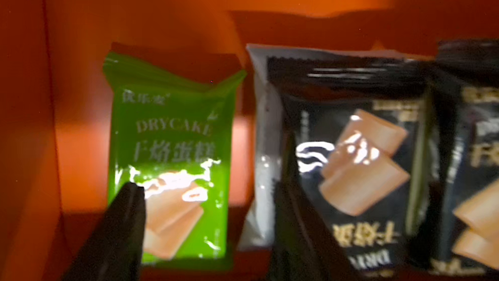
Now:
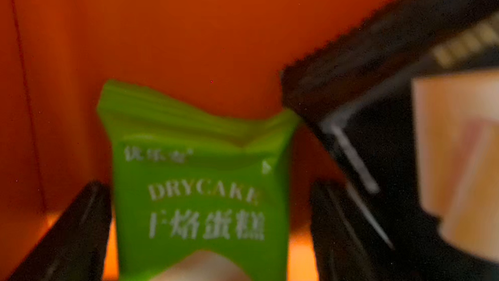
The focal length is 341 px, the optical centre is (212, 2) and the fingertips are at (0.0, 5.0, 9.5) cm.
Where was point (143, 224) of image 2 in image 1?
[130, 150]
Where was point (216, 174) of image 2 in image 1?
[184, 114]
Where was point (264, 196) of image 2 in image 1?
[215, 131]
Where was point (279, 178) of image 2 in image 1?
[226, 117]
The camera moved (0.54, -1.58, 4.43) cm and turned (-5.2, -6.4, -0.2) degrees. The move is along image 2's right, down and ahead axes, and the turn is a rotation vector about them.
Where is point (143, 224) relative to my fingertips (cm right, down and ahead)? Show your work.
In image 1: (130, 150)
Lens distortion: small
Corrected for the turn = (130, 150) rotated by (5.2, 6.4, 0.2) degrees = (171, 112)
Shift in y = 112 - 224 = -112 px
Pixels from centre = 112 - 2 = 110 px
Depth = (focal length × move down - pixels from centre × move ahead) / shift = (341 × (-1.58) - 110 × 4.43) / (-112) = (-538.78 - 487.3) / (-112) = -1026.08 / (-112) = 9.2 cm
Right of the camera ≈ -1.9 cm
Down from the camera ≈ 5.6 cm
From the fingertips = (right, down, depth) - fingertips = (-1.9, 5.6, 9.2) - (0.0, 5.0, 9.5) = (-1.9, 0.6, -0.3) cm
If I closed now, would that point be between the fingertips? yes
